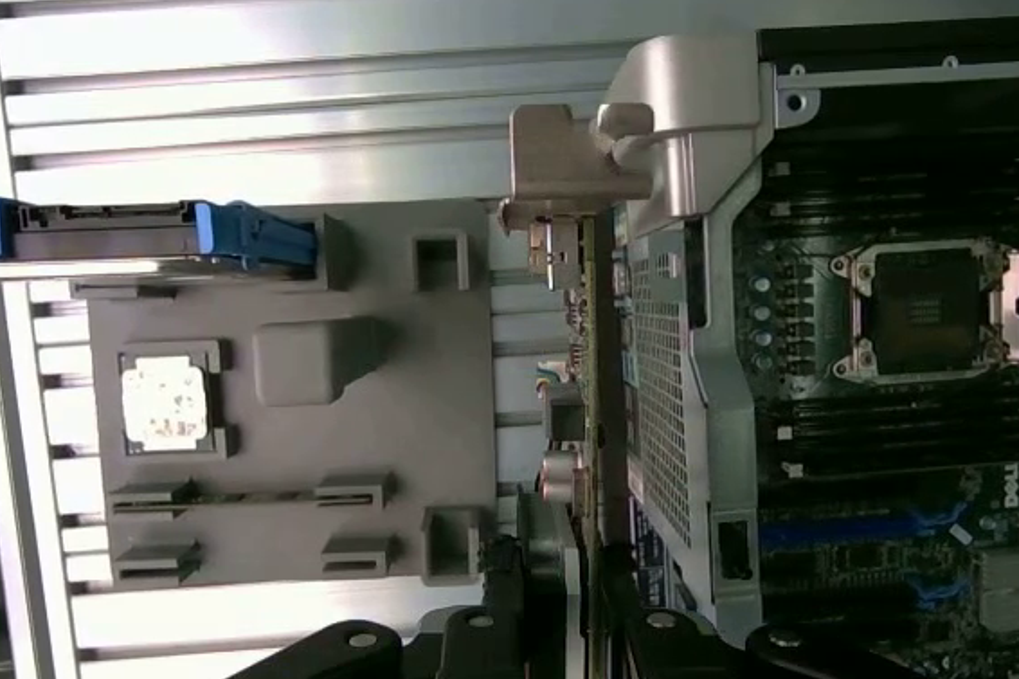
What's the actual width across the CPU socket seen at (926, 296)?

That'd be about 8.0 centimetres.

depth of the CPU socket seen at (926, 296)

It's roughly 37.8 centimetres from the lens.

